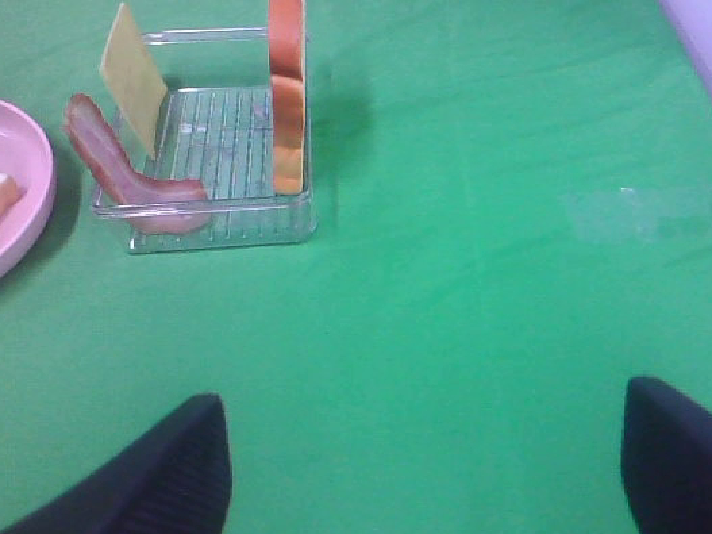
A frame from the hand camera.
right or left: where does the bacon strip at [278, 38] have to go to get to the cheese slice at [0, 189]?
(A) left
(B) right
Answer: A
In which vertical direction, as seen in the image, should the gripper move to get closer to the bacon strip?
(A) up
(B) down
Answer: A
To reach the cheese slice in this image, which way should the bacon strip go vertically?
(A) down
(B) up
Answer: A
